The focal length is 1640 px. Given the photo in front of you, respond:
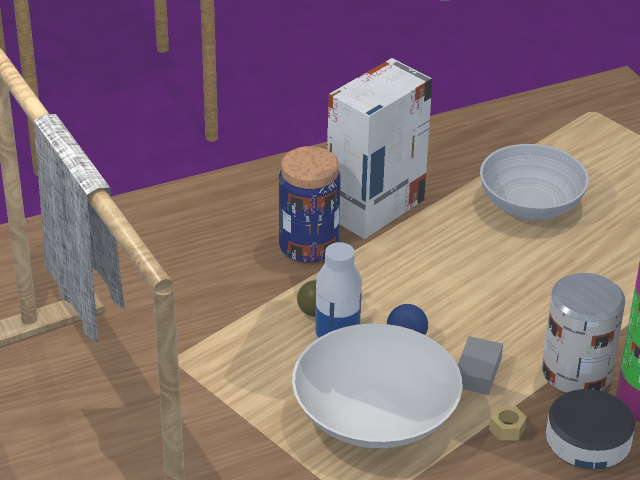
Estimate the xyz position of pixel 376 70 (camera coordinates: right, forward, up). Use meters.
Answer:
(0.064, 1.857, 0.192)

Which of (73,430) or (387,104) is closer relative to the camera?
(73,430)

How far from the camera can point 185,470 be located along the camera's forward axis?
5.282 ft

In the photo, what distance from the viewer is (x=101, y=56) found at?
3.835 meters

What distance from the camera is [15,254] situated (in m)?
1.695

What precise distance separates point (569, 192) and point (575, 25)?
2102 mm

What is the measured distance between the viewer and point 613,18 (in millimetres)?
4001

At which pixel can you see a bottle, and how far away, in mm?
(338, 290), 1686 mm

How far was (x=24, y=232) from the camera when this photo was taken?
168.1 centimetres

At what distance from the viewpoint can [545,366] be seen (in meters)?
1.706

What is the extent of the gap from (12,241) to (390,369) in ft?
1.351

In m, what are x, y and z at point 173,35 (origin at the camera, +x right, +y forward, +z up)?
(-0.349, 3.912, 0.487)

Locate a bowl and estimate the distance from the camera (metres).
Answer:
(533, 181), 1.976 metres

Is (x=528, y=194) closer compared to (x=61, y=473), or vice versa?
(x=61, y=473)

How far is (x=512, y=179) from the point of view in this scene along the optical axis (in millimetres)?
1974

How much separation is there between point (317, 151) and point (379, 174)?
0.265 feet

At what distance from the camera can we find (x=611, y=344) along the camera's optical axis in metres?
1.662

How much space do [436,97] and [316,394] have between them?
6.958 feet
